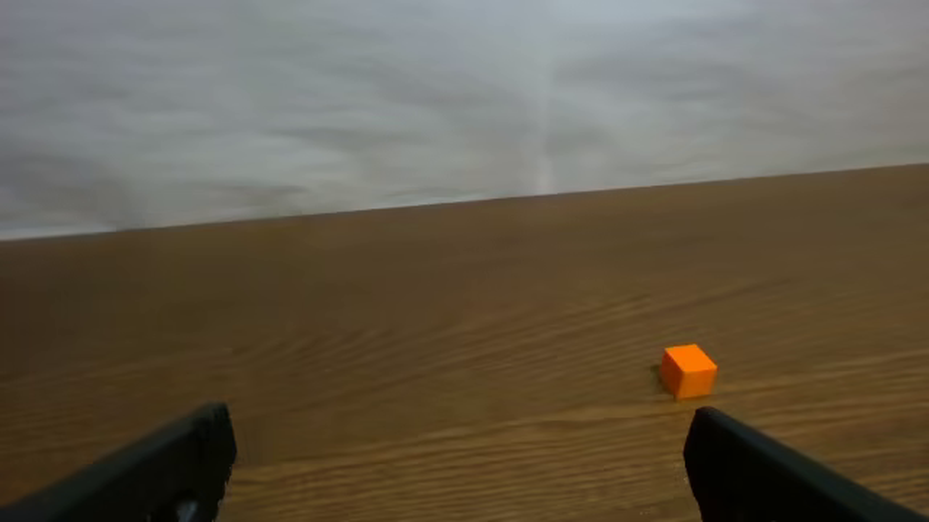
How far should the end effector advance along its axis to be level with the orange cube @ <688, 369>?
Approx. 19.8 cm.
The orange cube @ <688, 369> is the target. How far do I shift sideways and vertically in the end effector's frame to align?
Right: 15.1 cm, down: 13.8 cm.
